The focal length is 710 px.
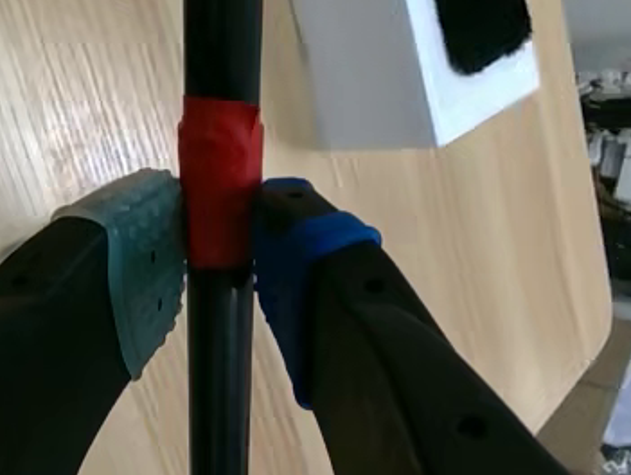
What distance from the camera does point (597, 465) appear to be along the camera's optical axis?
2.022 m

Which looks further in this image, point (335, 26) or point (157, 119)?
point (335, 26)

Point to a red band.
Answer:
[220,182]

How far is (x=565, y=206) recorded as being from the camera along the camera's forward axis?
625 mm

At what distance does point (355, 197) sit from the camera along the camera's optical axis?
429 millimetres

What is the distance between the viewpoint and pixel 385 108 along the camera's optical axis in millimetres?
367

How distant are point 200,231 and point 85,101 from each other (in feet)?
0.669

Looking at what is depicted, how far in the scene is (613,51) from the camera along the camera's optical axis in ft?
6.352

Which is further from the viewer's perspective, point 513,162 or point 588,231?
point 588,231

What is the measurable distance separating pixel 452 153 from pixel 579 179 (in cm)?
20.3

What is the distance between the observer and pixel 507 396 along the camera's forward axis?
570 millimetres

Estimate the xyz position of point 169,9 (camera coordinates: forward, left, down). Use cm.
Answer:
(32.7, 7.0, -10.9)

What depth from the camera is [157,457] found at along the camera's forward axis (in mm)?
342

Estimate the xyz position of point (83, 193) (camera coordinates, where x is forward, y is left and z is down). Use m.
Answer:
(0.303, 0.102, -0.019)

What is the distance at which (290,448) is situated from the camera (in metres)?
0.404

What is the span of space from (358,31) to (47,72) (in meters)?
0.157

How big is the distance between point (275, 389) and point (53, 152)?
18.1cm

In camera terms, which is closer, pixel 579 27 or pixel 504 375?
pixel 504 375
